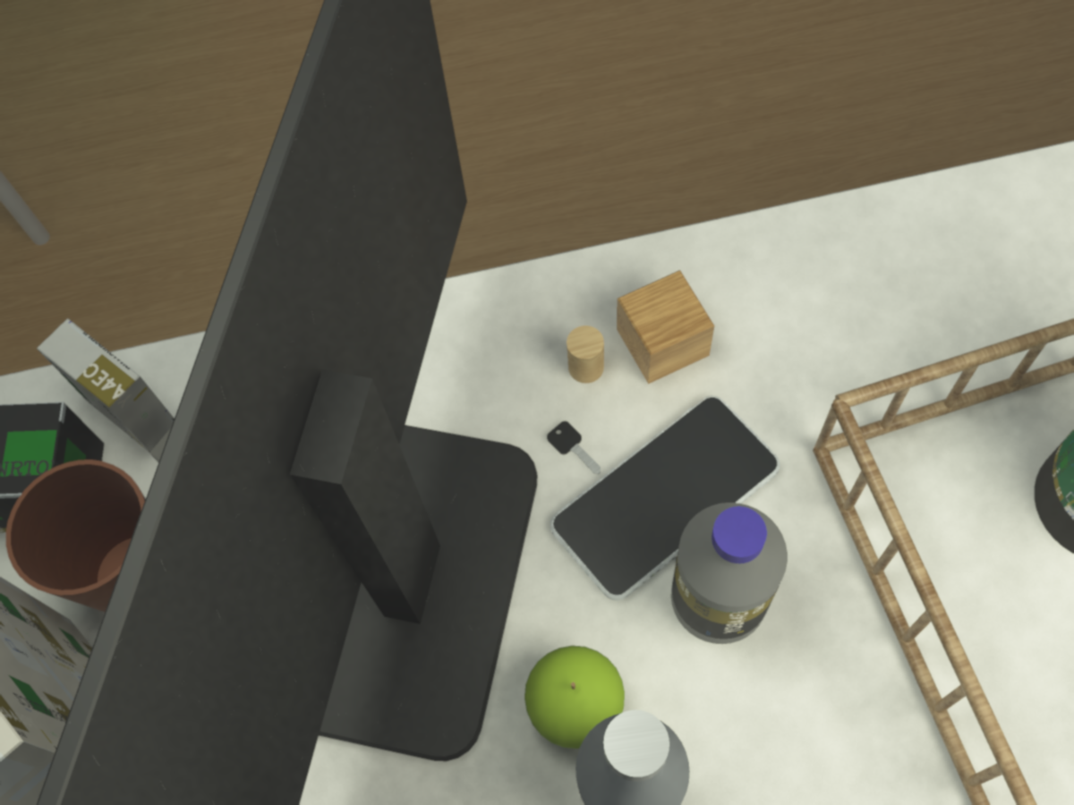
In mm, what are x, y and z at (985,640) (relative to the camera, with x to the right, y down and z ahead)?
(292, 155, 810)

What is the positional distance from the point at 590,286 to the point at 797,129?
1.241 m

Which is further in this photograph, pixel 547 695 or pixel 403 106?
pixel 547 695

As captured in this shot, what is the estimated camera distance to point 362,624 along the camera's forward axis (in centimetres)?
82.5

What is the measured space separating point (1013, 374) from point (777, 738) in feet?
0.980

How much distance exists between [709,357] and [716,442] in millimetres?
70

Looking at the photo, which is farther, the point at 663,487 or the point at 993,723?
the point at 663,487

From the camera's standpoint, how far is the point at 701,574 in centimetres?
72.7

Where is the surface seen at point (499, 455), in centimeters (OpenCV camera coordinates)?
(-2.6, 3.7, 86.8)

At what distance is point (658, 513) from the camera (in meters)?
0.847

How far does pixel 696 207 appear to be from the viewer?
6.559 ft

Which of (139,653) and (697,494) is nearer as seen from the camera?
(139,653)

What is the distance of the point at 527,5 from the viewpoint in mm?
2184

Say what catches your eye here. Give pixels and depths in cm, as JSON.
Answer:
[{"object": "key", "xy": [571, 444], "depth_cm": 87.6}, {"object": "monitor", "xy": [312, 473], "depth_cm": 57.9}]

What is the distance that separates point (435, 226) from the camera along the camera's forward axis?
78.3 centimetres

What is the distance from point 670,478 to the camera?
85.7 cm

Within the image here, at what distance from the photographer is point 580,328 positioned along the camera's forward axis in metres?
0.870

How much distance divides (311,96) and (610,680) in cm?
40.8
